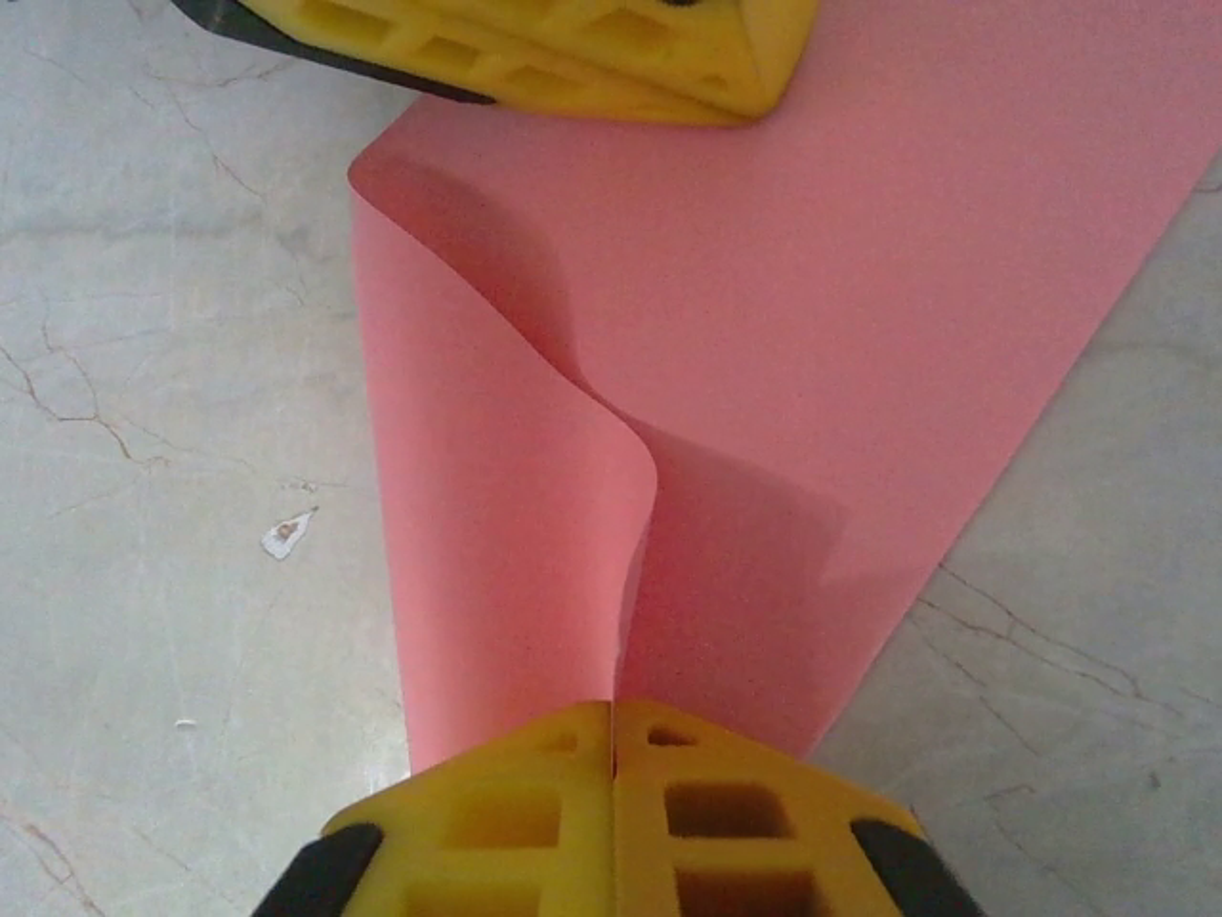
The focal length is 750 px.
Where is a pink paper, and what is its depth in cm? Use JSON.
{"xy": [833, 300], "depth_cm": 9.2}
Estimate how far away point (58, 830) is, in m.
0.13
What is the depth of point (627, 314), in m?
0.10
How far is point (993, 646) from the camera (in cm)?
8.4
